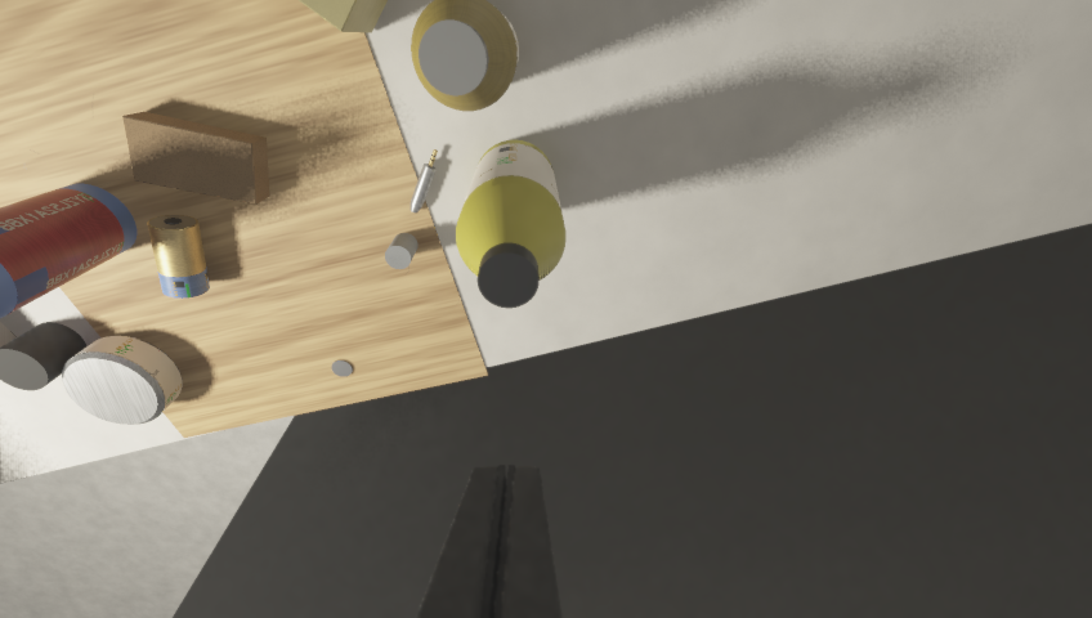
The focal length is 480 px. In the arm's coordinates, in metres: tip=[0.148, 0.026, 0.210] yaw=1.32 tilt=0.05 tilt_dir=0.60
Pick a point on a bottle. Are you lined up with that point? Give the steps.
Bottle: pixel (511, 223)
Spot straight below the gripper: (515, 264)
Gap right in the picture ≈ -0.002 m
Gap up in the picture ≈ 0.010 m
Picture right, in the arm's axes = (cos(yaw), sin(yaw)) = (cos(1.32), sin(1.32)) = (0.248, 0.969)
Picture up, in the arm's axes = (-sin(yaw), cos(yaw)) = (-0.969, 0.248)
Move = gap right × picture right + gap up × picture up = -0.002 × (0.248, 0.969) + 0.010 × (-0.969, 0.248) = (-0.010, 0.001) m
Goal = tip + move = (0.148, 0.026) + (-0.010, 0.001) = (0.138, 0.027) m
Distance to move = √((-0.010)² + 0.001²) = 0.010 m
Lined up (within 0.02 m)? 0.010 < 0.02, so yes
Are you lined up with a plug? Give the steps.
Plug: pixel (423, 184)
Spot straight below the gripper: (515, 264)
Gap right in the picture ≈ -0.077 m
Gap up in the picture ≈ -0.008 m (measured in the arm's xy plane; from this camera angle, the point appears above the landing spot)
Picture right, in the arm's axes = (cos(yaw), sin(yaw)) = (cos(1.32), sin(1.32)) = (0.248, 0.969)
Picture up, in the arm's axes = (-sin(yaw), cos(yaw)) = (-0.969, 0.248)
Move = gap right × picture right + gap up × picture up = -0.077 × (0.248, 0.969) + (-0.008) × (-0.969, 0.248) = (-0.011, -0.077) m
Goal = tip + move = (0.148, 0.026) + (-0.011, -0.077) = (0.137, -0.051) m
Distance to move = √((-0.011)² + (-0.077)²) = 0.078 m
Lined up (within 0.02 m)? 0.078 ≥ 0.02, so no
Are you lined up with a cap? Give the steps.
Cap: pixel (401, 251)
Spot straight below the gripper: (515, 264)
Gap right in the picture ≈ -0.097 m
Gap up in the picture ≈ -0.058 m (measured in the arm's xy plane; from this camera angle, the point appears above the landing spot)
Picture right, in the arm's axes = (cos(yaw), sin(yaw)) = (cos(1.32), sin(1.32)) = (0.248, 0.969)
Picture up, in the arm's axes = (-sin(yaw), cos(yaw)) = (-0.969, 0.248)
Move = gap right × picture right + gap up × picture up = -0.097 × (0.248, 0.969) + (-0.058) × (-0.969, 0.248) = (0.032, -0.108) m
Goal = tip + move = (0.148, 0.026) + (0.032, -0.108) = (0.180, -0.082) m
Distance to move = √(0.032² + (-0.108)²) = 0.113 m
Lined up (within 0.02 m)? 0.113 ≥ 0.02, so no
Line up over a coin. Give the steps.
Coin: pixel (341, 367)
Spot straight below the gripper: (515, 264)
Gap right in the picture ≈ -0.181 m
Gap up in the picture ≈ -0.191 m
Picture right, in the arm's axes = (cos(yaw), sin(yaw)) = (cos(1.32), sin(1.32)) = (0.248, 0.969)
Picture up, in the arm's axes = (-sin(yaw), cos(yaw)) = (-0.969, 0.248)
Move = gap right × picture right + gap up × picture up = -0.181 × (0.248, 0.969) + (-0.191) × (-0.969, 0.248) = (0.140, -0.223) m
Goal = tip + move = (0.148, 0.026) + (0.140, -0.223) = (0.288, -0.197) m
Distance to move = √(0.140² + (-0.223)²) = 0.263 m
Lined up before moving (within 0.02 m)? 0.263 ≥ 0.02, so no
